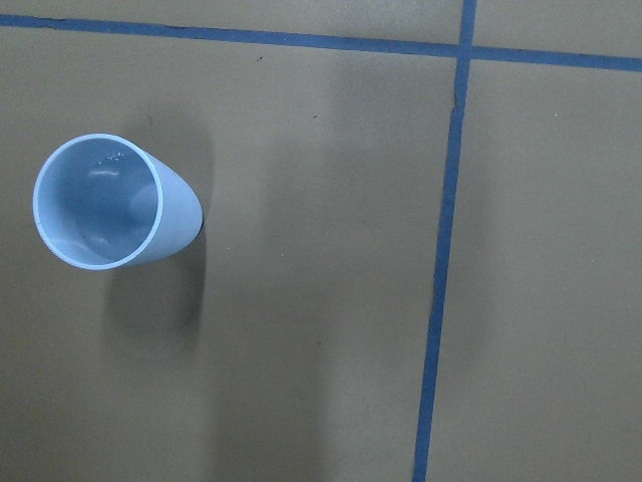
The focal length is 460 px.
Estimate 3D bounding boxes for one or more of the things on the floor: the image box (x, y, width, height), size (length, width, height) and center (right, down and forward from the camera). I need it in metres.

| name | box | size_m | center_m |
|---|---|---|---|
| light blue cup | [33, 134, 170, 136] | [0.078, 0.077, 0.102] | [-0.126, -0.021, 0.319] |

